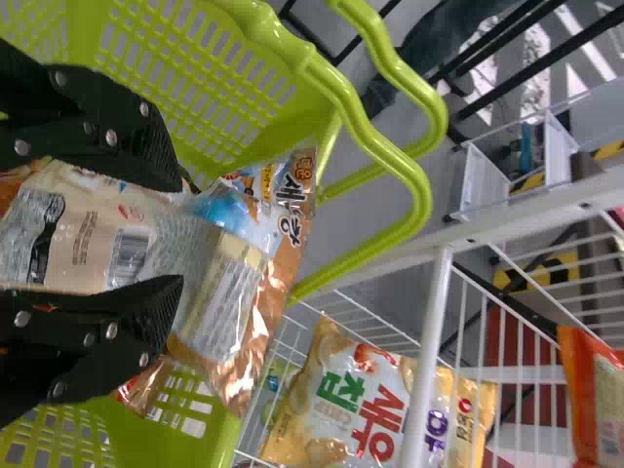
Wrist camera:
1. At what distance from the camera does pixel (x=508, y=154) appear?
2.288m
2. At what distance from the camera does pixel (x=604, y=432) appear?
0.281m
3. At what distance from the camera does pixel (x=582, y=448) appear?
0.295m
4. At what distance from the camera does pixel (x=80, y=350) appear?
0.114m
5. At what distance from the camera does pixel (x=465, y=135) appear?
2.133m
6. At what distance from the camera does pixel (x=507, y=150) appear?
2.294m
